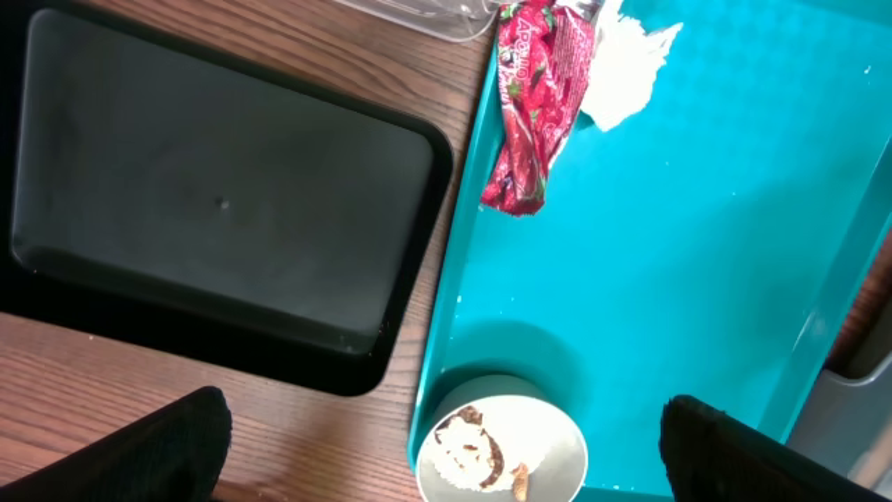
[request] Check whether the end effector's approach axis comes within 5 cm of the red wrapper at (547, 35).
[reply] nope
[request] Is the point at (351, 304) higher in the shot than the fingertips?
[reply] yep
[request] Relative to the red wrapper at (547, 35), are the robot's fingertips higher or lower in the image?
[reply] lower
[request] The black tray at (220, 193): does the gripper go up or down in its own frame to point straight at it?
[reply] down
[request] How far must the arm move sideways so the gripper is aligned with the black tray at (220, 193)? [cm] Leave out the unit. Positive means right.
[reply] -14.8
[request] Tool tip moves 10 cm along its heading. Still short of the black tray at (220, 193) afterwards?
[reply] yep
